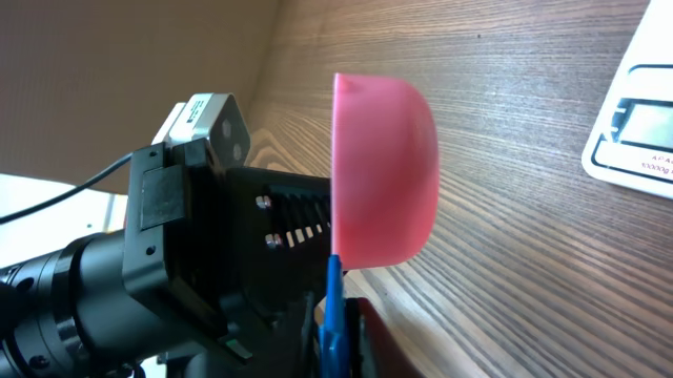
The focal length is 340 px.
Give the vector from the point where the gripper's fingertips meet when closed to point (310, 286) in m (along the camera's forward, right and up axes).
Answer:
(0.042, -0.009, -0.005)

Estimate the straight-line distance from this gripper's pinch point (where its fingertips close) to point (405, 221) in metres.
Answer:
0.038

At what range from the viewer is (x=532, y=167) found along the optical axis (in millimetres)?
237

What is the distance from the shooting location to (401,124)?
0.371ft

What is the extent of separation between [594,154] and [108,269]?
247 mm

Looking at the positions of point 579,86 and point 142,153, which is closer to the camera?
point 142,153

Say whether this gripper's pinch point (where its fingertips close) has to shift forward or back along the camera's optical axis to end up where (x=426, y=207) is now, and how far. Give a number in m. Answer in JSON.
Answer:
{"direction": "forward", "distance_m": 0.020}

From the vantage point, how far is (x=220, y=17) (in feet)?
2.269

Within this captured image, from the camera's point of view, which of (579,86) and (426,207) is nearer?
(426,207)

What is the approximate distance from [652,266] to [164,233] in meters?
0.233

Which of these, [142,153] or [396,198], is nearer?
[396,198]

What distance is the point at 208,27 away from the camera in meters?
0.689

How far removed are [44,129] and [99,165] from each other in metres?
0.108

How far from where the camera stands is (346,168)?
0.107 meters

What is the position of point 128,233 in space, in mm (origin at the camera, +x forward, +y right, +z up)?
(108, -65, -14)

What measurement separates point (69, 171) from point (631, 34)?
0.863 meters

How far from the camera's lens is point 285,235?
0.158 meters

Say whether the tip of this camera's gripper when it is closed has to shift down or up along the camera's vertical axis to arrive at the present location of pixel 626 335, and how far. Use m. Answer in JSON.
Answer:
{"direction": "down", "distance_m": 0.044}

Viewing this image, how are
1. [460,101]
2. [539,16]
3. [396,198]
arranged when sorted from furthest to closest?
1. [460,101]
2. [539,16]
3. [396,198]

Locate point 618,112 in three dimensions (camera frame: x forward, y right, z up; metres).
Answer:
(0.184, 0.156, 0.041)

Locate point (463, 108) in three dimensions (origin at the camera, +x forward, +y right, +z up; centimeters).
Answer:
(29.4, 11.2, 6.9)

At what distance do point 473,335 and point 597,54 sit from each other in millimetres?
209

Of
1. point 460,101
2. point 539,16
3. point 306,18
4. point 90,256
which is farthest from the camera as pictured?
point 306,18

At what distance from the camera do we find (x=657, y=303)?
173 mm

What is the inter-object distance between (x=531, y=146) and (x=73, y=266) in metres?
0.271

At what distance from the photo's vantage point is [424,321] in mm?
291

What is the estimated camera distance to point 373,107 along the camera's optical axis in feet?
0.374
